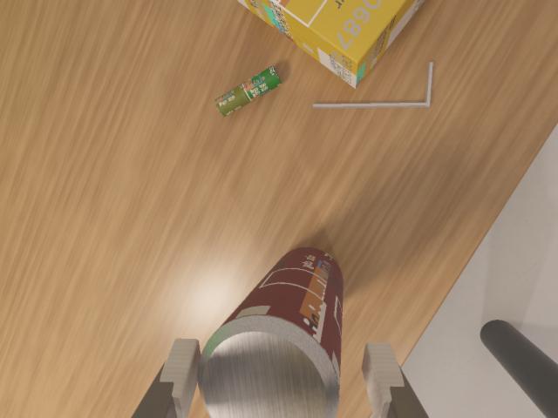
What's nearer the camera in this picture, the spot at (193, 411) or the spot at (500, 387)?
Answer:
The spot at (193, 411)
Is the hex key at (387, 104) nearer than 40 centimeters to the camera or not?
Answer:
Yes
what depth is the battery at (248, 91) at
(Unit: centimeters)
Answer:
~22.4 centimeters
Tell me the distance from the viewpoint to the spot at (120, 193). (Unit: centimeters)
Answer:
~26.9 centimeters
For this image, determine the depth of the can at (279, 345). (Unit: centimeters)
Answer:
~10.6 centimeters
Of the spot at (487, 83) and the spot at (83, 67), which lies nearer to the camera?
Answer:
The spot at (487, 83)
